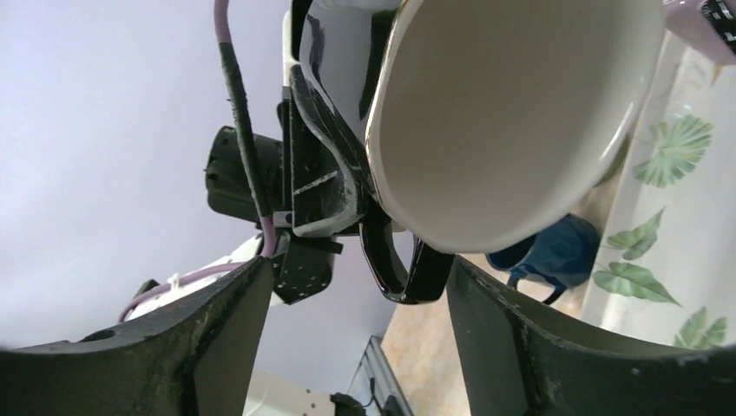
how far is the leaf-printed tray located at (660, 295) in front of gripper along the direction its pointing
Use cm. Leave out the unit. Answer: 6
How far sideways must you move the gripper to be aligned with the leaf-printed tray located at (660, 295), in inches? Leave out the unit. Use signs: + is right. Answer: +10
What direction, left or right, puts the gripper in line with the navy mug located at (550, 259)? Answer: right
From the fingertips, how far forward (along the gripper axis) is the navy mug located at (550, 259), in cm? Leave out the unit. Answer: 12
